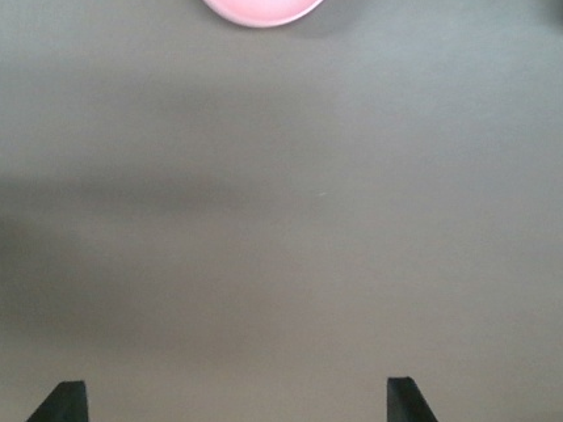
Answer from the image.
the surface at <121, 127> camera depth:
51.1 centimeters.
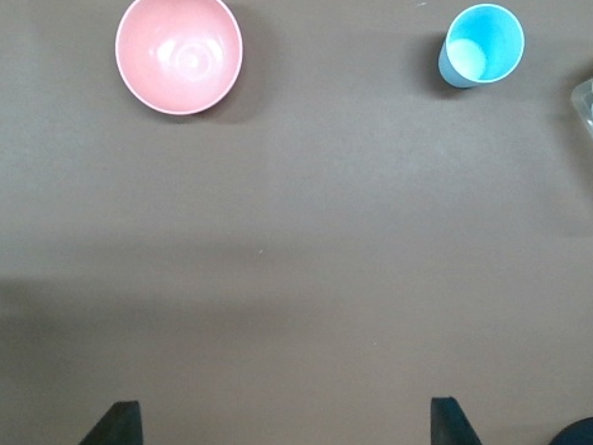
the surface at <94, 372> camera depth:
61.1 centimeters.
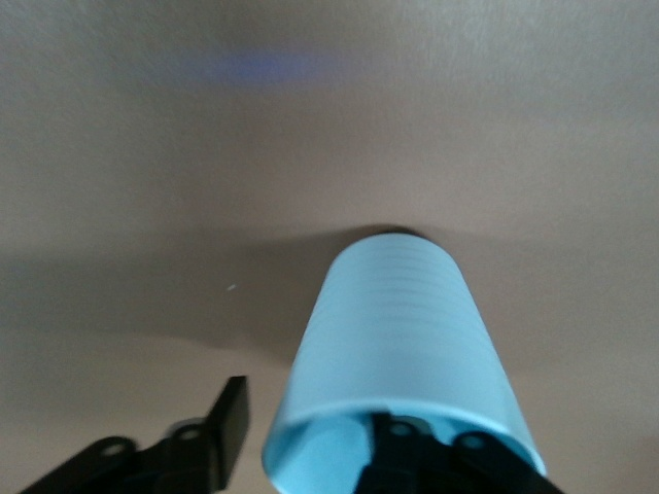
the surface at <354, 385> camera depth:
9.6 centimeters.
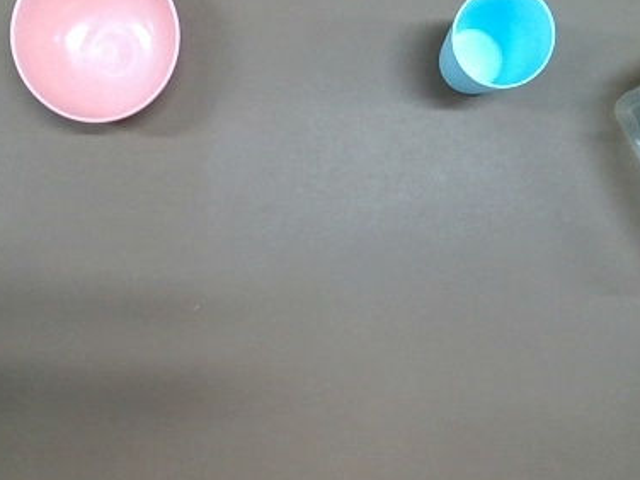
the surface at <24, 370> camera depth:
56.7 centimeters.
